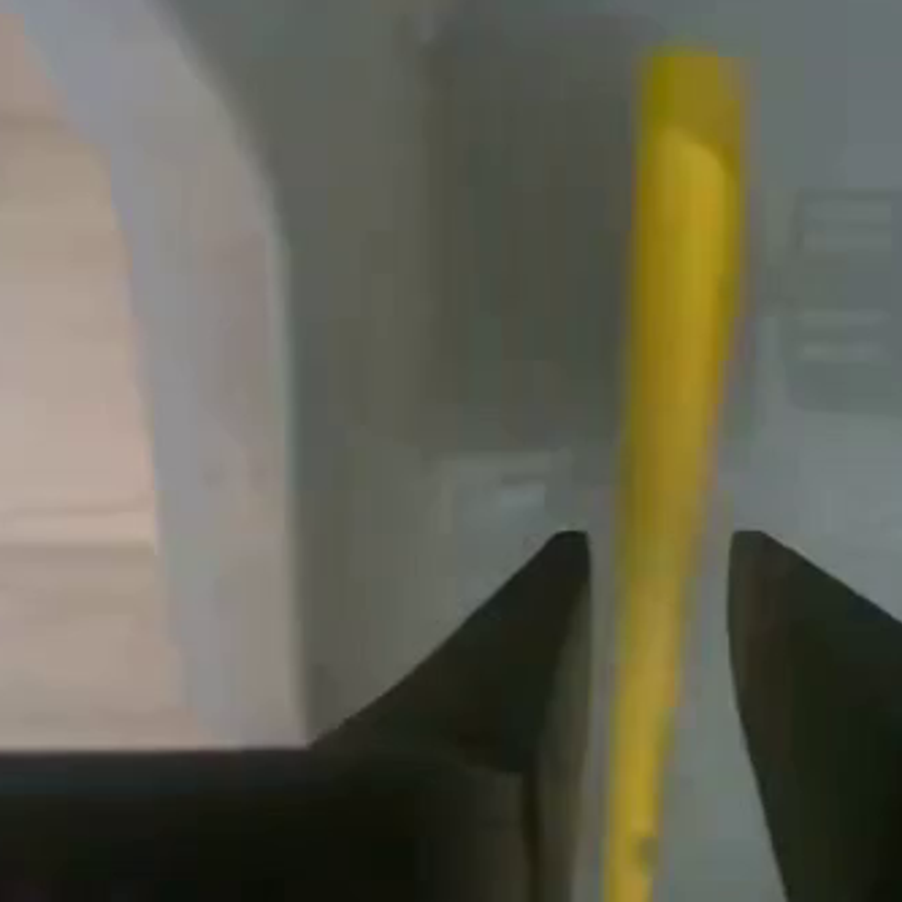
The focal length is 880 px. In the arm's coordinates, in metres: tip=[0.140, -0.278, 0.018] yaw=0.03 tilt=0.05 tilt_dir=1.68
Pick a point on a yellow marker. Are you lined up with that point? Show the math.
Yellow marker: pixel (692, 101)
Going straight down, the gripper lands at: (653, 503)
Offset right in the image ≈ 0.004 m
Offset up in the image ≈ 0.056 m
Image right, in the arm's axes = (cos(yaw), sin(yaw)) = (cos(0.03), sin(0.03)) = (1.000, 0.030)
Image up, in the arm's axes = (-sin(yaw), cos(yaw)) = (-0.030, 1.000)
Move = offset right * image right + offset up * image up = 0.004 * (1.000, 0.030) + 0.056 * (-0.030, 1.000) = (0.002, 0.056) m
Target = tip + move = (0.140, -0.278) + (0.002, 0.056) = (0.142, -0.222) m
Distance to move = sqrt(0.002^2 + 0.056^2) = 0.056 m
Lined up (within 0.02 m)? 0.056 >= 0.02, so no
